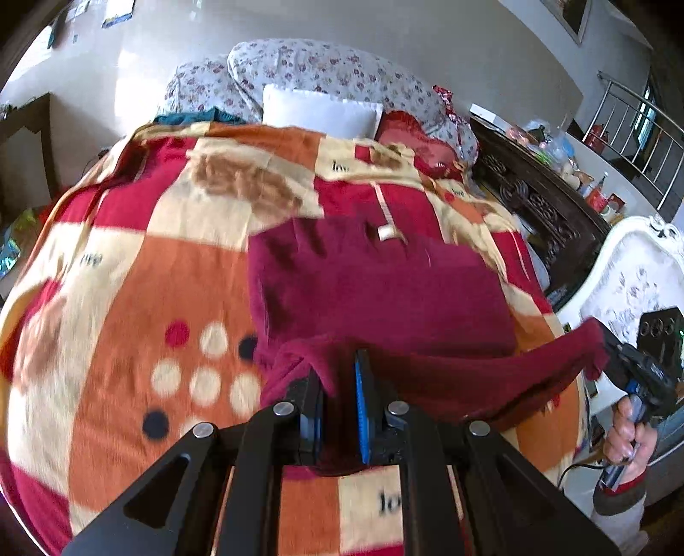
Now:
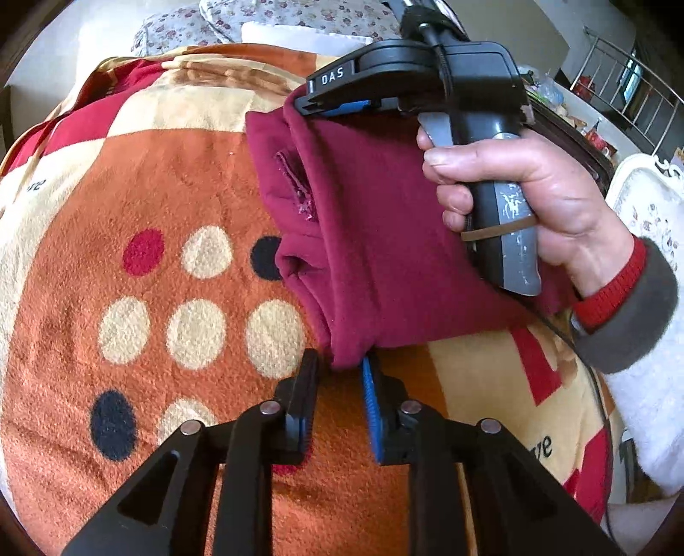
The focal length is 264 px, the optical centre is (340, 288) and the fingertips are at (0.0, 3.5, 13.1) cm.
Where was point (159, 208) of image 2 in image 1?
[185, 303]
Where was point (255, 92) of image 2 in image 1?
[253, 208]
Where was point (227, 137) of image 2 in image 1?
[229, 253]
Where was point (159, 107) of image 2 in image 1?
[184, 214]
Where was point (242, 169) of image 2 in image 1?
[239, 281]
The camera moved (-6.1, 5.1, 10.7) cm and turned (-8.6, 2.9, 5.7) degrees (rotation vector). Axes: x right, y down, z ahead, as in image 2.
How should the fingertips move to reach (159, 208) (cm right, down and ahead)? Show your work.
Match in image 1: (185, 303)
Lens distortion: too large to triangulate
Depth ≈ 13.7 cm
Right of the camera ≈ -11.9 cm
Down from the camera ≈ -5.2 cm
From the fingertips = (right, down, depth) − fingertips = (-11.9, -5.2, 13.7) − (0.0, 3.5, 13.1) = (-11.9, -8.7, 0.6) cm
Would the fingertips close on that exact spot? no
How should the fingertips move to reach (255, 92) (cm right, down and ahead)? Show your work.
Match in image 1: (253, 208)
Lens distortion: too large to triangulate
Depth ≈ 19.4 cm
Right of the camera ≈ -8.3 cm
Down from the camera ≈ -19.1 cm
From the fingertips = (right, down, depth) − fingertips = (-8.3, -19.1, 19.4) − (0.0, 3.5, 13.1) = (-8.3, -22.6, 6.3) cm
Would the fingertips close on that exact spot? no
